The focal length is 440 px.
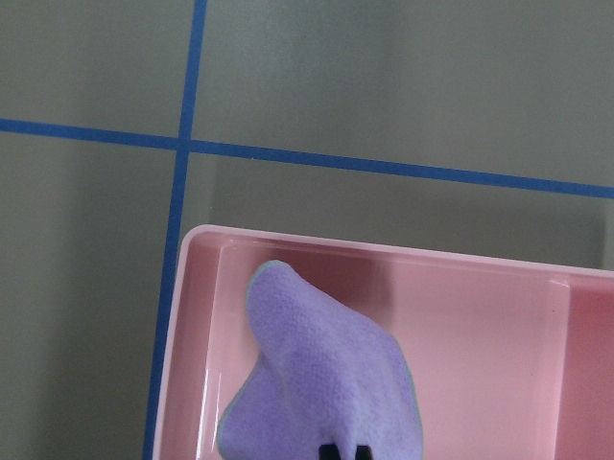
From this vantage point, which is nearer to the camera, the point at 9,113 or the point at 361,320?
the point at 361,320

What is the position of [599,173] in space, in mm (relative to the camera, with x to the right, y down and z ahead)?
(255, -48, 388)

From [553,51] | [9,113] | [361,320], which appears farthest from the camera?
[553,51]

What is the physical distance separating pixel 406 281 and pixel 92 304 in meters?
0.257

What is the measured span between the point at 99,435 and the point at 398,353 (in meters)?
0.269

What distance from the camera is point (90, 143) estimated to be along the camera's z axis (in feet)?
1.179

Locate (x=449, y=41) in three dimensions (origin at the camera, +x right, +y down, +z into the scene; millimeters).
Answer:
(122, -161, 382)

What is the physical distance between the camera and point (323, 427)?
180mm

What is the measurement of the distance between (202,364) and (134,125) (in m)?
0.202

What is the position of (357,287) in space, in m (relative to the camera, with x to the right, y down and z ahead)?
(0.041, 0.049, 0.368)

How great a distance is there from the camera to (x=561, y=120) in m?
0.387

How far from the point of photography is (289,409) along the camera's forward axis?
0.201 meters

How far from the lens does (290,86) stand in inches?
14.61

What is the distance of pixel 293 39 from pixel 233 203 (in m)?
0.147

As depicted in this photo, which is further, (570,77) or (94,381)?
(570,77)

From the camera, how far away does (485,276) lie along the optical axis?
0.376 metres

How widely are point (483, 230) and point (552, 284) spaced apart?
7.5 cm

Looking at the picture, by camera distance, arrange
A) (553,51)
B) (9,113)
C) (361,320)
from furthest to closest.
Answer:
(553,51)
(9,113)
(361,320)

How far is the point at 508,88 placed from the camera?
38.4 centimetres

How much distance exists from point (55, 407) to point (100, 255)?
0.415 ft

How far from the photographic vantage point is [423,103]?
0.379 m

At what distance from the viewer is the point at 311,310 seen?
22.8 centimetres

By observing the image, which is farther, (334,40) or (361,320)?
(334,40)
